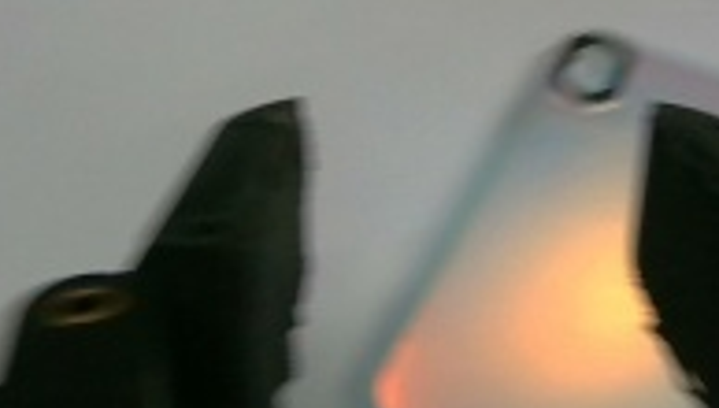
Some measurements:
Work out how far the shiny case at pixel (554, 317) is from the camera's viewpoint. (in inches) 7.4 inches
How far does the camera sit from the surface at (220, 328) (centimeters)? 7.8 centimeters
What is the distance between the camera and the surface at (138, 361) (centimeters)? 6.7 centimeters
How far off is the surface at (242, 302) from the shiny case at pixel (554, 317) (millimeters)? 126 millimeters
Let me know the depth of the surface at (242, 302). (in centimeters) 7.7 centimeters
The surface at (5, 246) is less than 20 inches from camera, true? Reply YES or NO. YES
